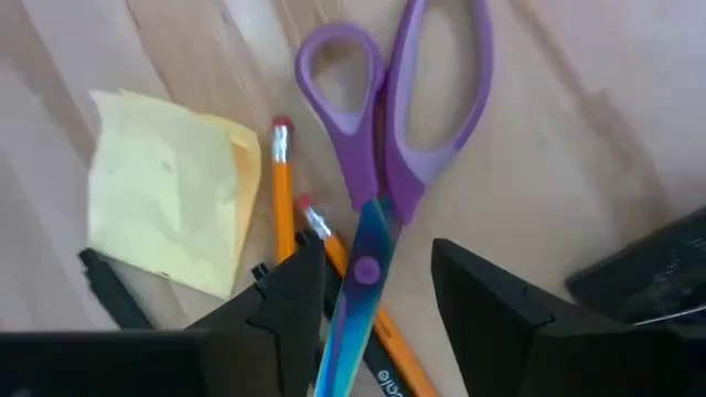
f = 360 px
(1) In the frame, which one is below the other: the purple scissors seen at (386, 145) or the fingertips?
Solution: The fingertips.
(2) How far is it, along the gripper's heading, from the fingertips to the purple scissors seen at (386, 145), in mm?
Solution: Roughly 37 mm.
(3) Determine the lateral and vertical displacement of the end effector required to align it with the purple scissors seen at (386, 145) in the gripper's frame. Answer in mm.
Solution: 3 mm to the right and 27 mm up.
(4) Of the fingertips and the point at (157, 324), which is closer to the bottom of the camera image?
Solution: The point at (157, 324).
